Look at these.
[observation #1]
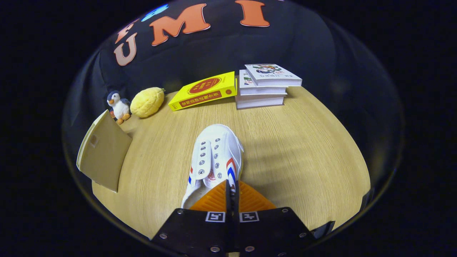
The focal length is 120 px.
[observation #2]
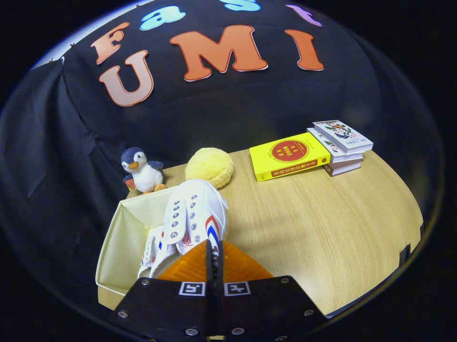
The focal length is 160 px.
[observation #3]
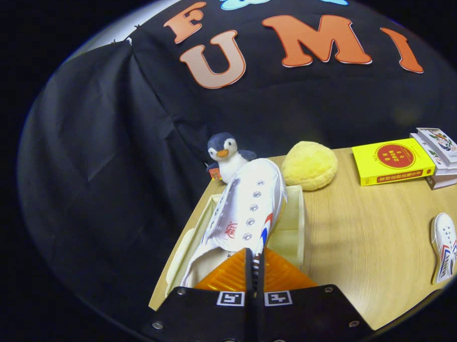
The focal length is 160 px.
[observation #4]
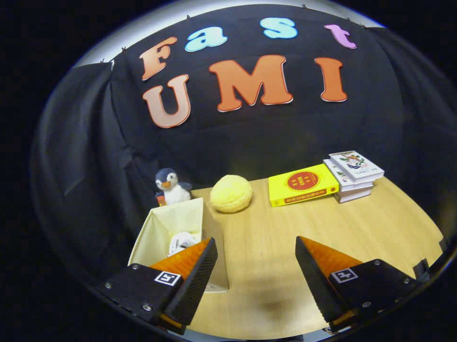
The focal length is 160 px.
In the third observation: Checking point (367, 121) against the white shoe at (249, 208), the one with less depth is the white shoe at (249, 208).
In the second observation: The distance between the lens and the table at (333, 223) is 32.2 centimeters.
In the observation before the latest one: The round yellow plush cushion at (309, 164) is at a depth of 39.7 centimeters.
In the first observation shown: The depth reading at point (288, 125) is 29.9 centimeters.
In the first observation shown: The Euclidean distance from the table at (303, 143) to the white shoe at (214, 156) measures 21.6 centimeters.
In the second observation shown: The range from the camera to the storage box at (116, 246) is 23.5 centimeters.
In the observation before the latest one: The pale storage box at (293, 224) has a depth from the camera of 33.2 centimeters.
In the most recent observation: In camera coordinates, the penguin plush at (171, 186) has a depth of 65.0 centimeters.
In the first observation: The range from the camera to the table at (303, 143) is 24.9 centimeters.
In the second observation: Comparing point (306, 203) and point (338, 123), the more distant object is point (338, 123).
